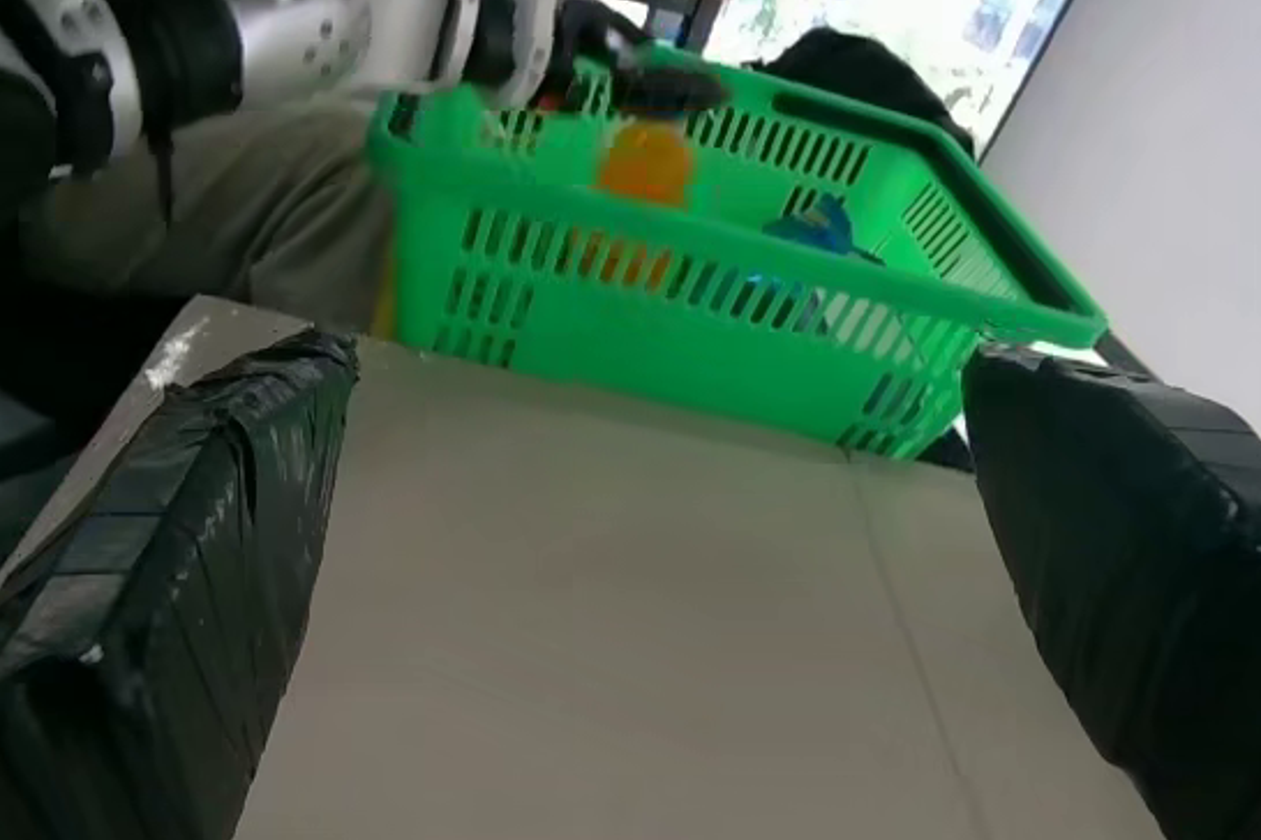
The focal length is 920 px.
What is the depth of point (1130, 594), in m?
0.07
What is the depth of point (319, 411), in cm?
9.2
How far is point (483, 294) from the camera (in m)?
0.49
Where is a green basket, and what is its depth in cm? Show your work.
Position in the image: (744, 324)
Edges: (372, 160), (1103, 329)
Size in pixels = sqrt((1103 - 372)^2 + (329 - 160)^2) = 750 px
Physical size ≈ 38.6 cm
Depth = focal length * physical size / size in pixels = 920 * 38.6 / 750 = 47.3 cm
